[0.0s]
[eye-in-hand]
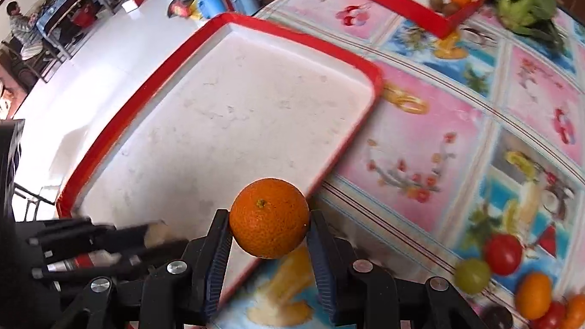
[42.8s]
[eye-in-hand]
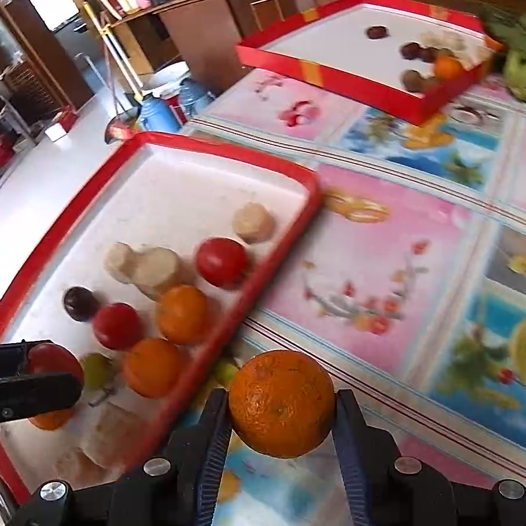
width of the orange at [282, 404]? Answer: 34 millimeters
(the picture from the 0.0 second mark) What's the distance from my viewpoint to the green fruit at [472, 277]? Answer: 115 millimeters
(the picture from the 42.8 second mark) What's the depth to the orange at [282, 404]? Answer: 103 millimeters
